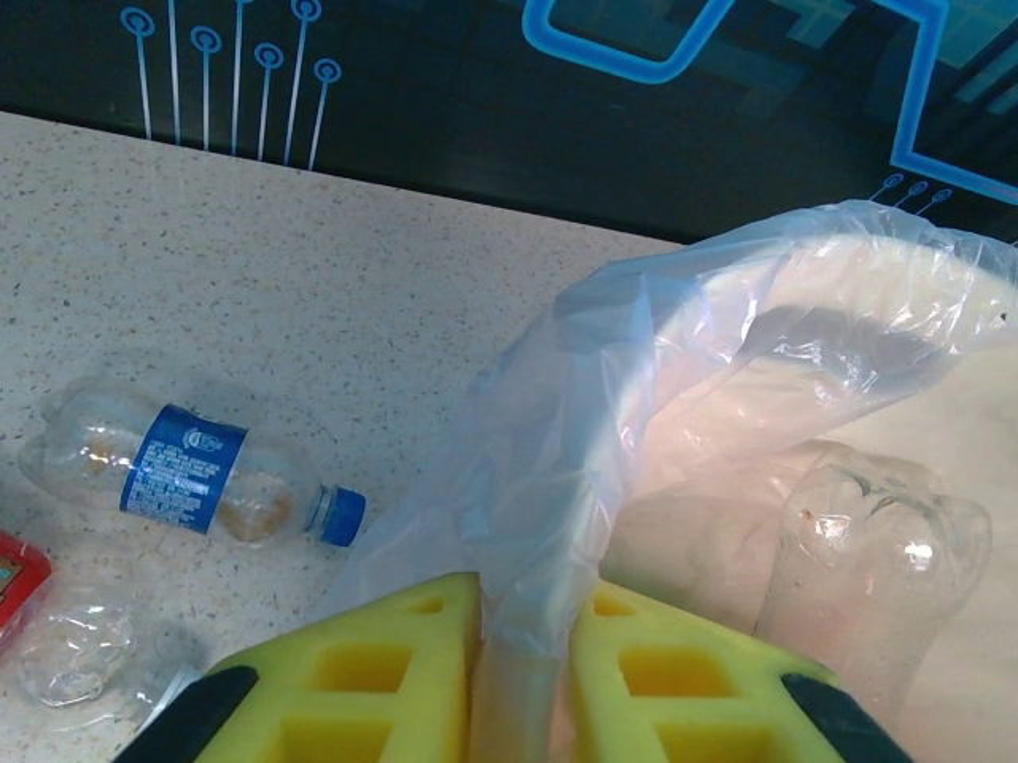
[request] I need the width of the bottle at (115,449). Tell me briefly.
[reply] About 5.2 centimetres.
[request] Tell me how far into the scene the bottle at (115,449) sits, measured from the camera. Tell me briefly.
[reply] Somewhere near 28.6 centimetres.
